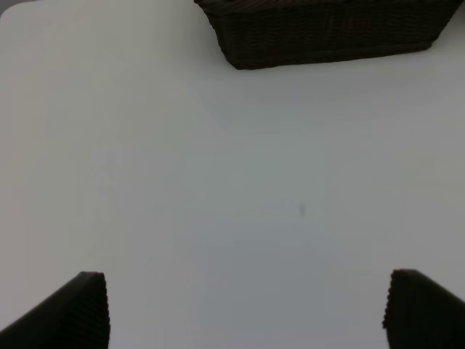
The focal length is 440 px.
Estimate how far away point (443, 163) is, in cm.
42.0
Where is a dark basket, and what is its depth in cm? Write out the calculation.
Position in the image: (327, 33)
Opposite edges: (216, 34), (439, 34)
Size in pixels = 439 − 216 = 223 px
Actual size ≈ 24.1 cm
Distance from the camera = focal length × actual size ÷ size in pixels = 440 × 24.1 ÷ 223 = 47.6 cm
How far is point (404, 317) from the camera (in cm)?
10.7
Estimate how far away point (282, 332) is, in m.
0.339
